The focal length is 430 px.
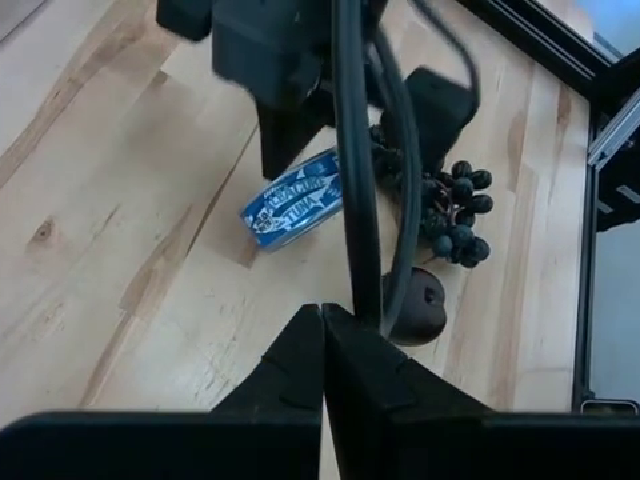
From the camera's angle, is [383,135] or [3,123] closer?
[3,123]

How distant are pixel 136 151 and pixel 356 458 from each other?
0.913 ft

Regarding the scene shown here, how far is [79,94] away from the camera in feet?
0.951

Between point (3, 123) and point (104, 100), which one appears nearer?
point (3, 123)

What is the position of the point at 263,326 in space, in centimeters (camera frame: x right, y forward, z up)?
(-4.0, 29.7, -6.0)

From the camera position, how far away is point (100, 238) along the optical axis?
0.266 meters

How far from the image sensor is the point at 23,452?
33 millimetres

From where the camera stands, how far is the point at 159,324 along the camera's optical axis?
0.266 m

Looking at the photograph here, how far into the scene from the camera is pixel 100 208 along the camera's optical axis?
10.70 inches

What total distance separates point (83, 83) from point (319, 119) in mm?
177

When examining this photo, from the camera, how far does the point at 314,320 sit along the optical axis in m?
0.094

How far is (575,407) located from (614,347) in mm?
1753

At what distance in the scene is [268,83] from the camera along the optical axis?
19.0 centimetres

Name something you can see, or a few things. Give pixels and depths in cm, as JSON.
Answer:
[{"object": "can", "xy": [292, 207], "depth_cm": 25.4}]

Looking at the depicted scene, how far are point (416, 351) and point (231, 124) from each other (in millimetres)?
232

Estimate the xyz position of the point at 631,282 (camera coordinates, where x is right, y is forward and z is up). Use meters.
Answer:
(1.379, 2.031, -0.188)

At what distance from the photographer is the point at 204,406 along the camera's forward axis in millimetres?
263

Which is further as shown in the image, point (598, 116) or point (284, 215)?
point (598, 116)
